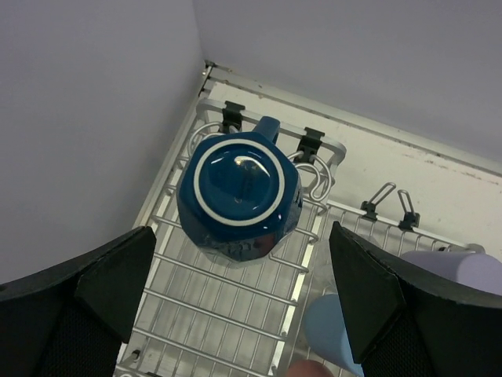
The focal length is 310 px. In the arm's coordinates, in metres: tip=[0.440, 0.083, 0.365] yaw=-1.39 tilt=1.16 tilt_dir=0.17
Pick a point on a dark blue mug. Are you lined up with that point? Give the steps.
Dark blue mug: at (239, 188)
Where the gripper would land, going straight down: (239, 243)
Offset right in the picture ≈ 0.000 m
Offset up in the picture ≈ 0.027 m
Picture right, in the arm's axes = (cos(yaw), sin(yaw)) = (cos(-1.39), sin(-1.39)) = (0.180, -0.984)
Picture up, in the arm's axes = (-sin(yaw), cos(yaw)) = (0.984, 0.180)
Move = offset right × picture right + offset up × picture up = 0.000 × (0.180, -0.984) + 0.027 × (0.984, 0.180) = (0.027, 0.005) m
New position = tip + move = (0.440, 0.083) + (0.027, 0.005) = (0.467, 0.088) m
Distance to move = √(0.027² + 0.005²) = 0.027 m
Lined up (within 0.02 m)? 0.027 ≥ 0.02, so no
